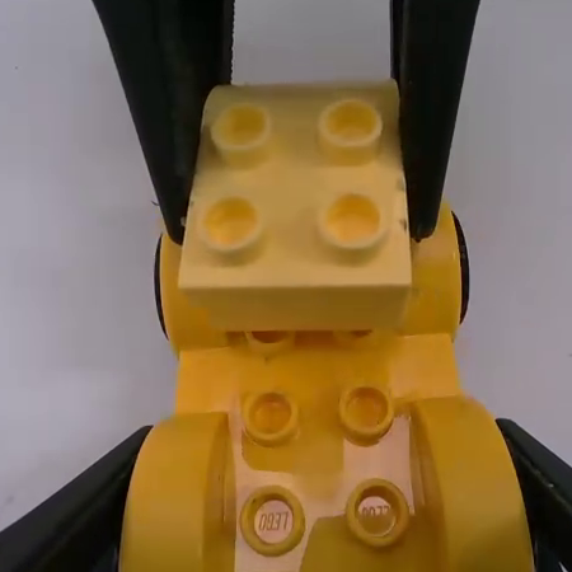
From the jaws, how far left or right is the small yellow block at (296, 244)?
left by 4 mm
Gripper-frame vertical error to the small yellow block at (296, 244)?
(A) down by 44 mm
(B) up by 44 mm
(B)
